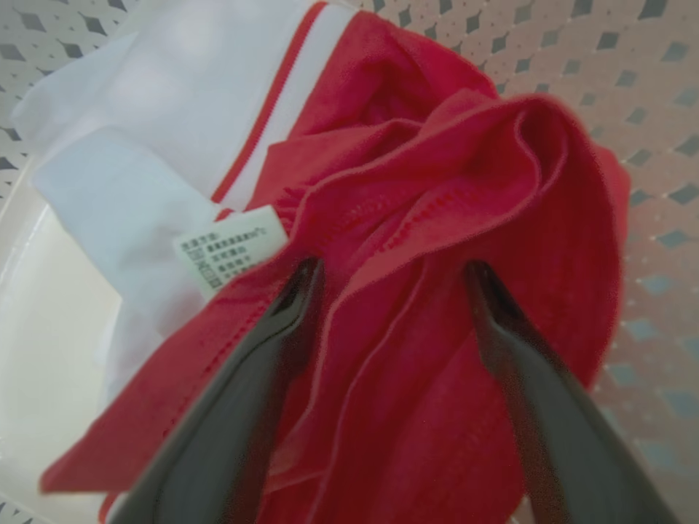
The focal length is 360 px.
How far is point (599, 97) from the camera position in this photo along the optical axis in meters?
0.110

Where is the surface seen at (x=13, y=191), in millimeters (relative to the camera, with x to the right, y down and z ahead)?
(-122, -26, 135)

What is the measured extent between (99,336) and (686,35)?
0.242 metres

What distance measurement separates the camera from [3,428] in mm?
154

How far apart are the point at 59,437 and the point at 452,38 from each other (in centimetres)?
24.0

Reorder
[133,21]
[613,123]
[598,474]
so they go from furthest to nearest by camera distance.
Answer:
[133,21] > [613,123] > [598,474]

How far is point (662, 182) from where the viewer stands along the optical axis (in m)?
0.098

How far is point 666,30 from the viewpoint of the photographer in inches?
3.28

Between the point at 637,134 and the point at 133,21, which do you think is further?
the point at 133,21

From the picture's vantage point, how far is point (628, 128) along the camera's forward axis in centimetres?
10.6

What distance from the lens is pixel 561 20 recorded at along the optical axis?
0.335 ft

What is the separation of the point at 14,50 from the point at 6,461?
0.515 feet

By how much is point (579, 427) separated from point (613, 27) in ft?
0.367

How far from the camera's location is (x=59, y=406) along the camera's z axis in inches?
6.64

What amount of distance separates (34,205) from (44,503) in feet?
0.401

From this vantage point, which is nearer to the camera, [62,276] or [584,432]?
[584,432]

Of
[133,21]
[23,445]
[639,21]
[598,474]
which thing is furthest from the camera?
[23,445]

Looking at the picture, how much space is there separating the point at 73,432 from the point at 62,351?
37 mm

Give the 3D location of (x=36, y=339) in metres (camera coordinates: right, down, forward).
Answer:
(-0.135, 0.033, 0.162)

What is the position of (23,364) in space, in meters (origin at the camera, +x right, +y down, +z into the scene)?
(-0.139, 0.044, 0.160)

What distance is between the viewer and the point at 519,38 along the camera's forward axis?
0.381ft

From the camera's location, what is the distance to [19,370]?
0.521ft

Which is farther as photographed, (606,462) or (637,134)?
(637,134)
